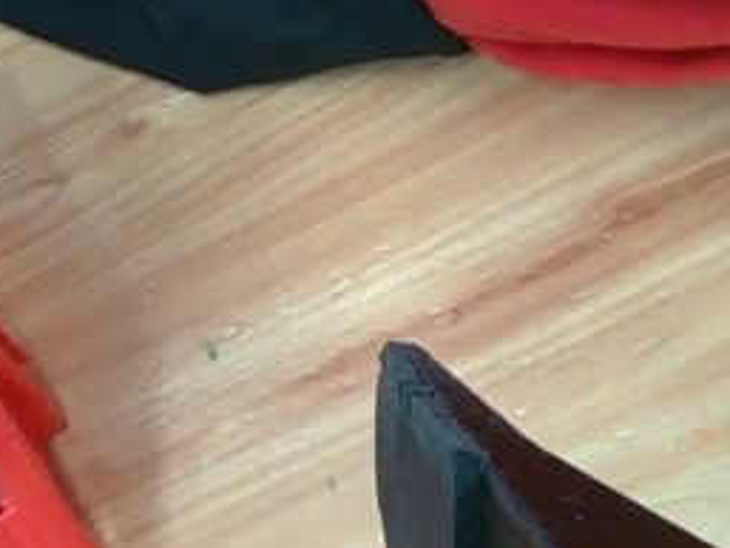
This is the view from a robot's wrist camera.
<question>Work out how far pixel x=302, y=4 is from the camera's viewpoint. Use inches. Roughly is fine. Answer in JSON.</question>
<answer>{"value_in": 14}</answer>
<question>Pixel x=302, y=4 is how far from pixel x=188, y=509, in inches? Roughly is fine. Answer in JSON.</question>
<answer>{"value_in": 6}</answer>
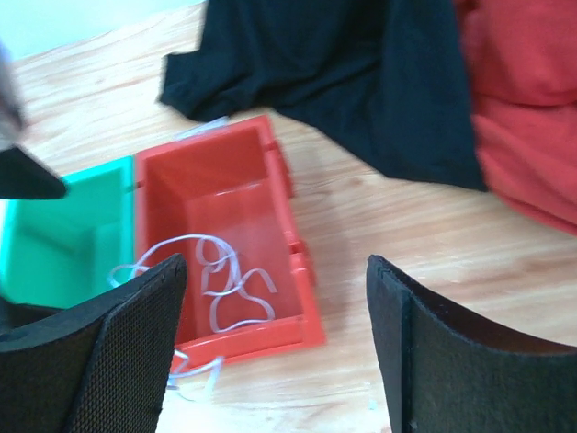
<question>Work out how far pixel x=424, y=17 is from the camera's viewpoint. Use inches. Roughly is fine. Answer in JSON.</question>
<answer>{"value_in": 11}</answer>
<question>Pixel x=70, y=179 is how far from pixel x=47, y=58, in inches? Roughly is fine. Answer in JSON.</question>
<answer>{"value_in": 13}</answer>
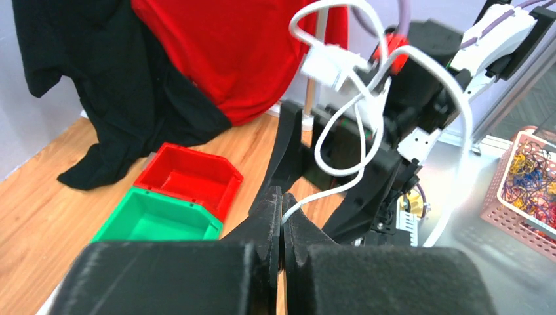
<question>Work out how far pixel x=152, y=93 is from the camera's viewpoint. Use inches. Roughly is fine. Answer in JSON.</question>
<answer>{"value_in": 25}</answer>
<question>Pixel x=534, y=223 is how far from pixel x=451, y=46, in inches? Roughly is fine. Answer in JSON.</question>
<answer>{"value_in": 21}</answer>
